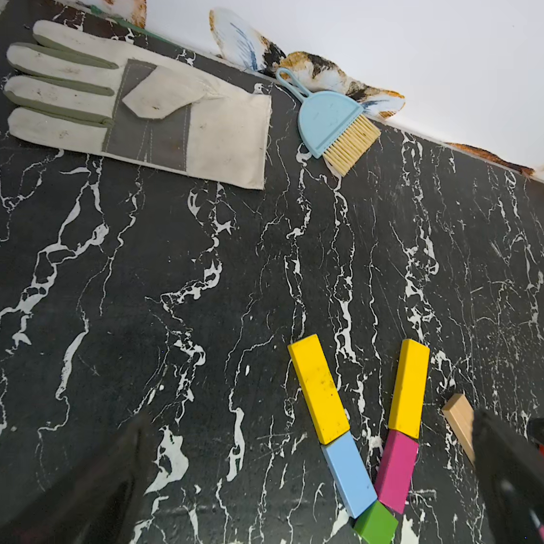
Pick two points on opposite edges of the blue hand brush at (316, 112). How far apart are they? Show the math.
Physical size ≈ 15.3 cm
Endpoints: (275, 76), (363, 153)
Apparent size = sqrt((363 - 275)^2 + (153 - 76)^2) = 117 px
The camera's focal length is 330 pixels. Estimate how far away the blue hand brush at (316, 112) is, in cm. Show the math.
Depth = focal length * physical size / apparent size = 330 * 15.3 / 117 = 43.2 cm
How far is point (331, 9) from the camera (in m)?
0.387
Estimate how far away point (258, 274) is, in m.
0.341
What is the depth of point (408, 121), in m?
0.524
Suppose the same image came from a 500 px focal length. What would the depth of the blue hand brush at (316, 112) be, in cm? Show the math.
Depth = focal length * physical size / apparent size = 500 * 15.3 / 117 = 65.4 cm
